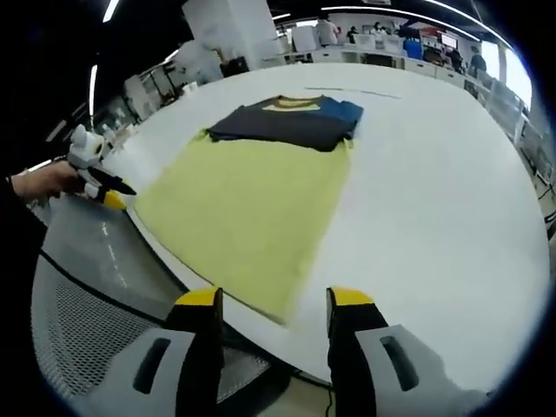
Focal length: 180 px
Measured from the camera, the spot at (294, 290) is 6 inches away.
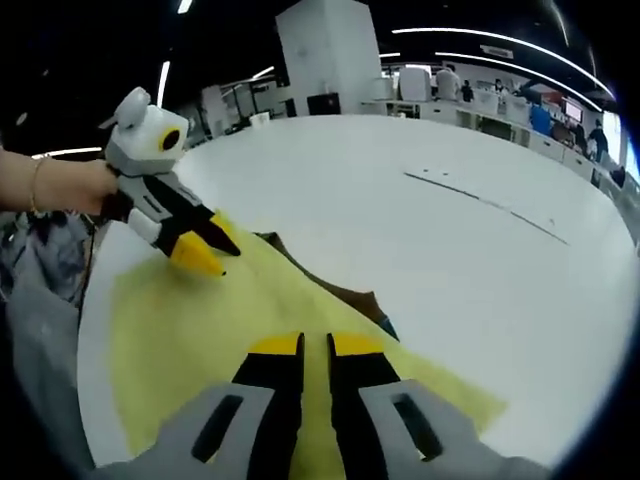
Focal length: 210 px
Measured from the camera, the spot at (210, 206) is 13 inches away.
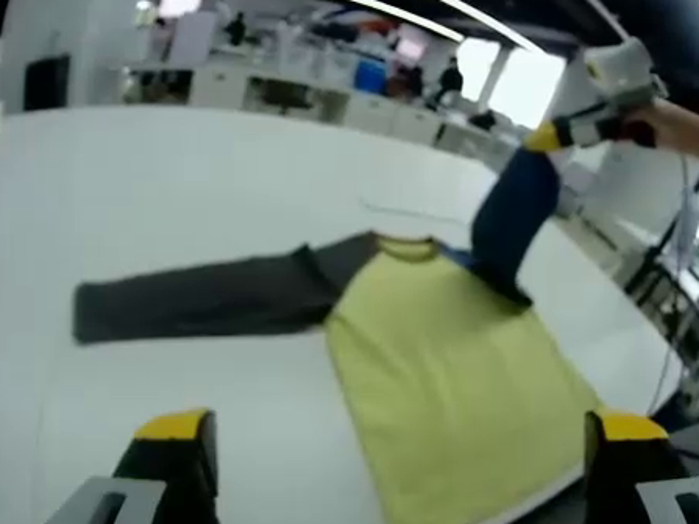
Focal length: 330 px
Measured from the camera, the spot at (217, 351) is 12 inches away.
